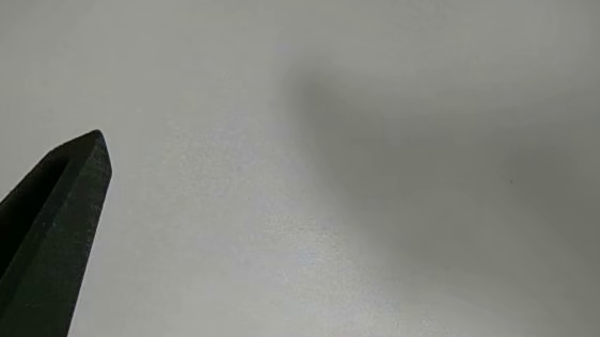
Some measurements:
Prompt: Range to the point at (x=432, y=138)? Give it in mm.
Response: 189 mm.

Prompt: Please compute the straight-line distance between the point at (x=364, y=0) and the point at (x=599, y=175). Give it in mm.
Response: 78 mm.

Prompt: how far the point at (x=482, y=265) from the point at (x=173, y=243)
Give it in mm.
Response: 90 mm.

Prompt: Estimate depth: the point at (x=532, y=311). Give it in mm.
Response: 183 mm.

